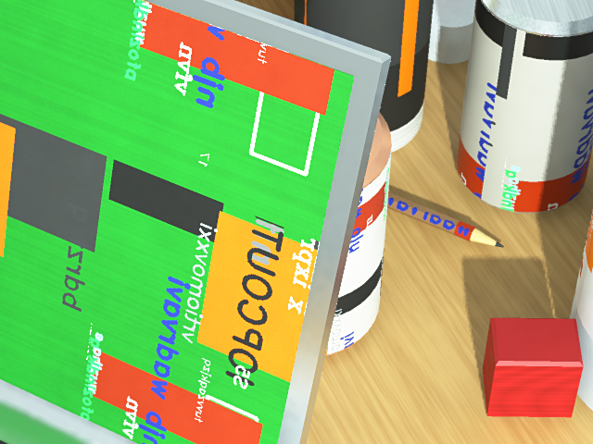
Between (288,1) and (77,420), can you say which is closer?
(77,420)

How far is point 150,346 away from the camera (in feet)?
2.059

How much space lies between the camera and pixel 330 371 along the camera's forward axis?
2.311 feet

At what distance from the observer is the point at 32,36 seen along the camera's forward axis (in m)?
0.597

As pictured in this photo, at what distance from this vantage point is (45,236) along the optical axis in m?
0.631

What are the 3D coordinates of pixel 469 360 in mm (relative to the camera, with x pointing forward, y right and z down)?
(710, 79, 63)

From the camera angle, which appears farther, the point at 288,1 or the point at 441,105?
the point at 288,1

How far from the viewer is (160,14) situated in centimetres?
56.7

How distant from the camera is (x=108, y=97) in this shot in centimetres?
59.2

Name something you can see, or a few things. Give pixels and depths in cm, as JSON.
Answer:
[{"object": "block", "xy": [532, 367], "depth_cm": 66.1}]

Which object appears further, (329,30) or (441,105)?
(441,105)

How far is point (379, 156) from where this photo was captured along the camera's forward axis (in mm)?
645

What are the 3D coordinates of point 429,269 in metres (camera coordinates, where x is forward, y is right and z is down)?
(0.748, 0.064, 0.023)

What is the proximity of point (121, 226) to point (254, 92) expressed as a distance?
0.088m

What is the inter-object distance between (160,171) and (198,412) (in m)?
0.104

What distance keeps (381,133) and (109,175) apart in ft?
0.394

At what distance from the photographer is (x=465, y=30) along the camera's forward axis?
83.8 cm

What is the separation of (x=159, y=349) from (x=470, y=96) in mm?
214
